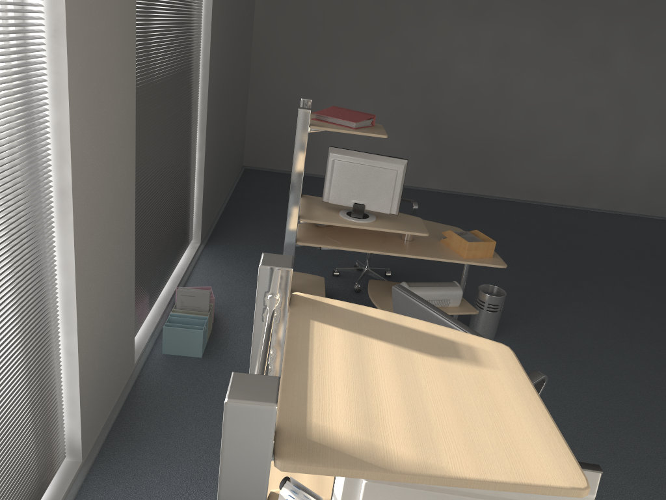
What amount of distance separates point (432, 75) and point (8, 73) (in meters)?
6.67

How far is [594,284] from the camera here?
5.71 meters

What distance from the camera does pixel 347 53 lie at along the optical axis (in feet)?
25.0

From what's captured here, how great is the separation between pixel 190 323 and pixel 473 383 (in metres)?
2.88

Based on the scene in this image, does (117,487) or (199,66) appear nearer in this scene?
(117,487)

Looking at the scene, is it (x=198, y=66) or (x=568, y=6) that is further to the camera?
(x=568, y=6)

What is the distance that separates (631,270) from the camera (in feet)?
20.4

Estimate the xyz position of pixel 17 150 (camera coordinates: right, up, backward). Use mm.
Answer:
(-1017, 322, -1858)

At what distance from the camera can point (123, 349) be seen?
10.3 feet

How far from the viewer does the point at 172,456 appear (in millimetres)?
2818

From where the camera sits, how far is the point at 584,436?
11.1 feet

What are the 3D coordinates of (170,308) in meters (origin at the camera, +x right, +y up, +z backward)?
(-1.16, -0.42, -4.12)

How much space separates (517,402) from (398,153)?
7.29 metres

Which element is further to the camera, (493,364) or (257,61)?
(257,61)

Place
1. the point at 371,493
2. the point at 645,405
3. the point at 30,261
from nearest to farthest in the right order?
the point at 371,493 → the point at 30,261 → the point at 645,405

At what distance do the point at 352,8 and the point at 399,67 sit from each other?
0.96 m

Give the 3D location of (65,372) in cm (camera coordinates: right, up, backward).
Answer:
(-114, -52, -247)

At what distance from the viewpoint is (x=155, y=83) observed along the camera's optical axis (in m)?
3.41

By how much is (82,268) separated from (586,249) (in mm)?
5912

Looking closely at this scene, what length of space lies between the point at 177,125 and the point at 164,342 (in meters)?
1.54

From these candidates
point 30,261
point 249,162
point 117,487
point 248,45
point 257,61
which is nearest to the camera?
point 30,261

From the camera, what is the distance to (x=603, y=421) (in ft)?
11.7

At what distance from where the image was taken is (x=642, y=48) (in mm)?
7657
